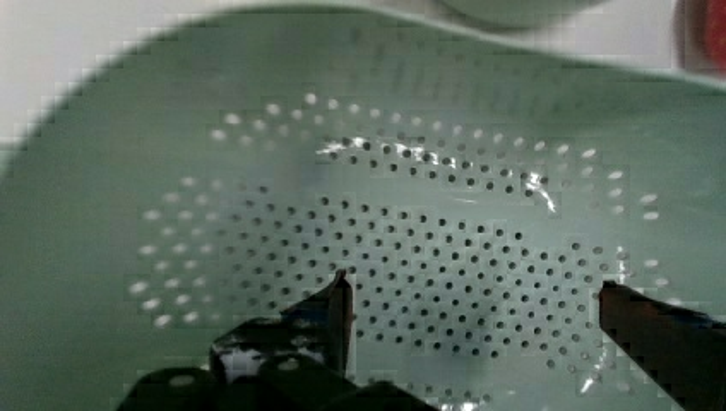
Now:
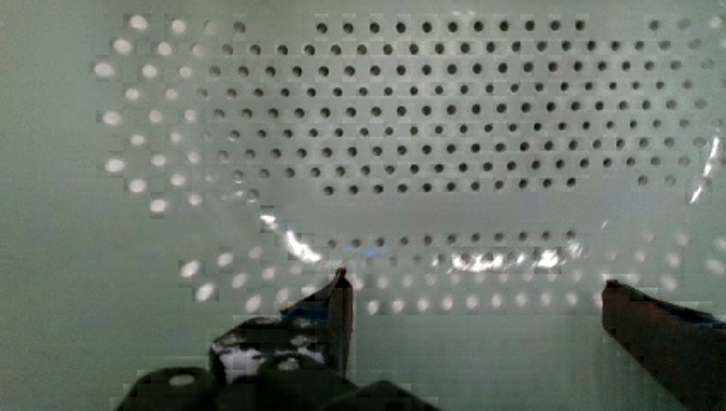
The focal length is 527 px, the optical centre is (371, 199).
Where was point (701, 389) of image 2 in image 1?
on the gripper
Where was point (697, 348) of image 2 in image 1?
on the gripper
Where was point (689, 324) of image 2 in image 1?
on the gripper
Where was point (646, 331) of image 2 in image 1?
on the gripper
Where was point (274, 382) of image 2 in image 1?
on the gripper
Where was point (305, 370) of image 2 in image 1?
on the gripper
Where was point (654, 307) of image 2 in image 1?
on the gripper
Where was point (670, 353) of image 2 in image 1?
on the gripper
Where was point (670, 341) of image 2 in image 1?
on the gripper
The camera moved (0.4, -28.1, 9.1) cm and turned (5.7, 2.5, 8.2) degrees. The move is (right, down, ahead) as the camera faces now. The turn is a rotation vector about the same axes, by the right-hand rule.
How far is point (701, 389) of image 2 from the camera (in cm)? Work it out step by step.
Match in image 1: it moves with the camera, so can't triangulate
Estimated depth: about 12.2 cm
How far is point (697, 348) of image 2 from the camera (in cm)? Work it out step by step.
Match in image 1: it moves with the camera, so can't triangulate
Estimated depth: about 12.4 cm
